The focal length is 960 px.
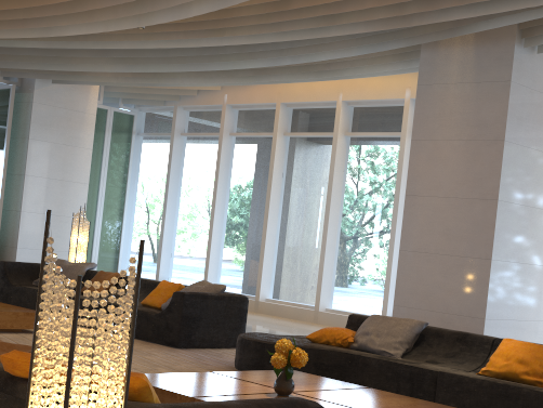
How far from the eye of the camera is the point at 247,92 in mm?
16653

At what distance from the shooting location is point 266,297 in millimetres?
16003

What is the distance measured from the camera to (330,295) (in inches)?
592

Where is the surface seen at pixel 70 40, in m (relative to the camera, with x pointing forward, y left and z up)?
(13.36, 2.68, 2.19)

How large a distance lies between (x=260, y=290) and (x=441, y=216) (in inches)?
238

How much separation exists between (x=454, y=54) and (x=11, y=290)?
6.09m

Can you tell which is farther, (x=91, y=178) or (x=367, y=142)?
(x=91, y=178)

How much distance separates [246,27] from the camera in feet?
37.8

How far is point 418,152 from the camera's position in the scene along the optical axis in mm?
10695

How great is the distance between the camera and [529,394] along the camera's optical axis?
265 inches

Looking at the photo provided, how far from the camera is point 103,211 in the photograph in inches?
729

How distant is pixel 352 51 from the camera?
37.9 feet

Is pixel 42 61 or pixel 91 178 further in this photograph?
pixel 91 178

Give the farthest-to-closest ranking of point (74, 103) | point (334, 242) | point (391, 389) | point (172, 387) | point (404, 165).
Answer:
1. point (74, 103)
2. point (334, 242)
3. point (404, 165)
4. point (391, 389)
5. point (172, 387)

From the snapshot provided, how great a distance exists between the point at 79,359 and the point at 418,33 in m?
8.59

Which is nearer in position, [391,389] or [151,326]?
[391,389]

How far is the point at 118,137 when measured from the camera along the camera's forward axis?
18.7 m

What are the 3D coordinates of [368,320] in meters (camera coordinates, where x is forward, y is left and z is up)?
(8.56, -0.87, -1.05)

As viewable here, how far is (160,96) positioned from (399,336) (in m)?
10.9

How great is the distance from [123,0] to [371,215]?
534cm

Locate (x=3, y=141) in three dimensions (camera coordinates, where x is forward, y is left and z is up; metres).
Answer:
(17.07, 4.57, 1.06)

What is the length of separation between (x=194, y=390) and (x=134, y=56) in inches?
365

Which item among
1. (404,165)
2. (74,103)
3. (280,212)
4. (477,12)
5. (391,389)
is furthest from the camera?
(74,103)
